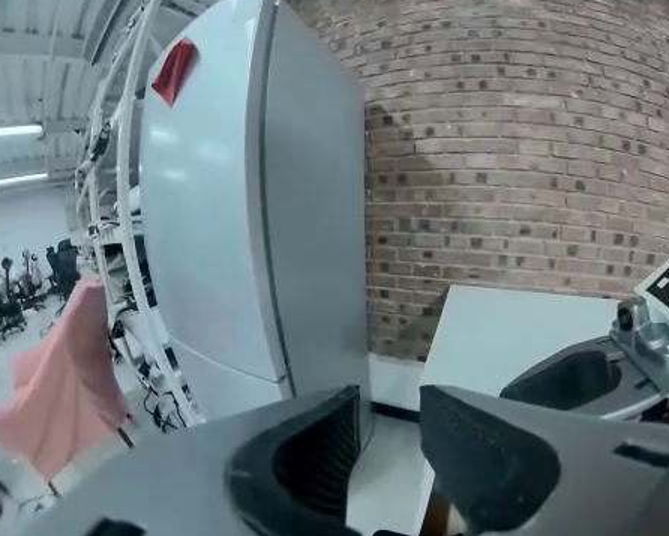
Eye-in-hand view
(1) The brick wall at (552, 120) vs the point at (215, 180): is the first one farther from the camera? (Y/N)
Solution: Y
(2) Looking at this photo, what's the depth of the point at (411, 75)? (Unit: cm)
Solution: 68.5 centimeters
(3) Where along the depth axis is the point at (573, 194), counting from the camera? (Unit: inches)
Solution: 19.1 inches
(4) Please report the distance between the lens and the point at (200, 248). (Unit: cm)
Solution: 46.0 centimeters
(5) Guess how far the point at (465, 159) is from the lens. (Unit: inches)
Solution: 26.2 inches
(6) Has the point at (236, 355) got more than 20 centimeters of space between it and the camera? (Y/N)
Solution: Y
